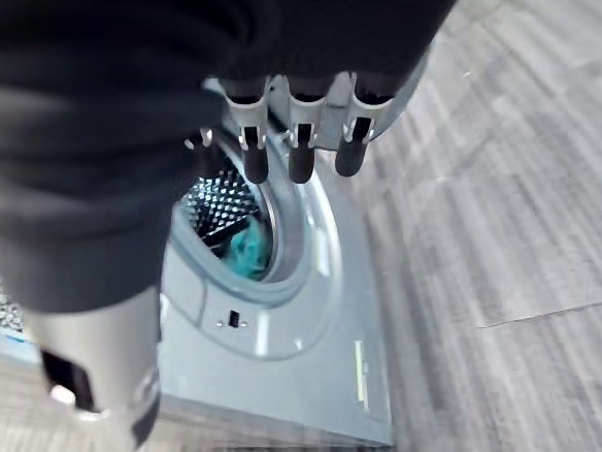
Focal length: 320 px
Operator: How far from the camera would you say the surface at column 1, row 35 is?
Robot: About 4.2 centimetres.
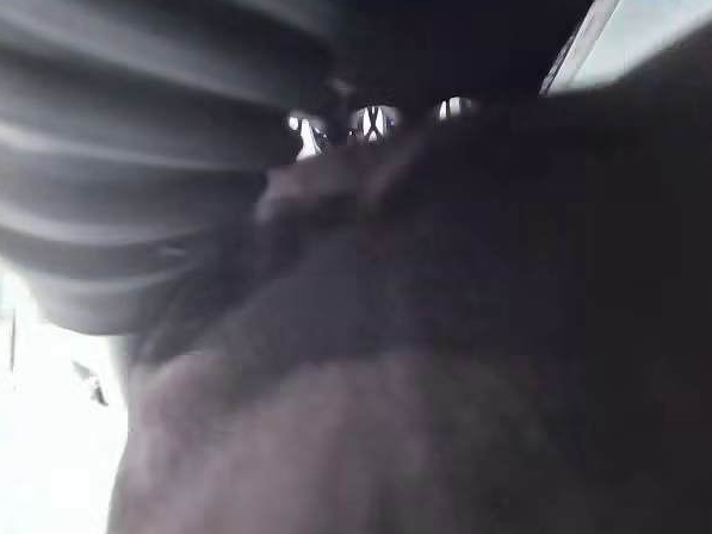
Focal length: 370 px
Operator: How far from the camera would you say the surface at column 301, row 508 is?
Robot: About 11.3 centimetres.
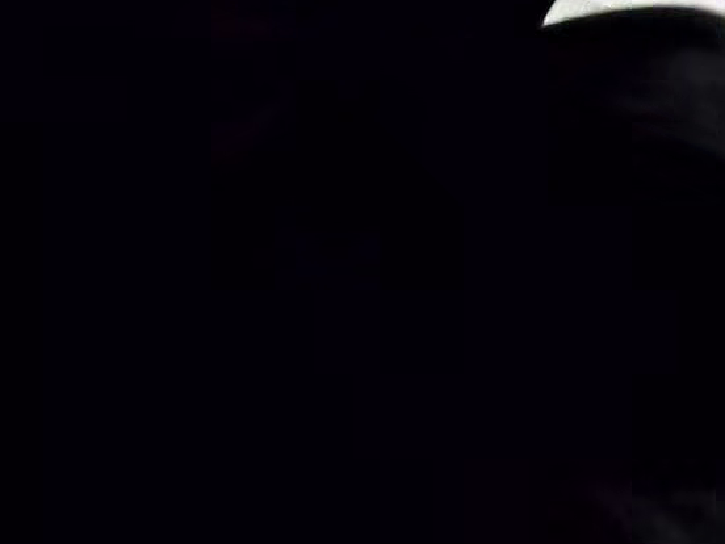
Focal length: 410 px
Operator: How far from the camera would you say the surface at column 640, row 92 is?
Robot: About 9.5 centimetres.
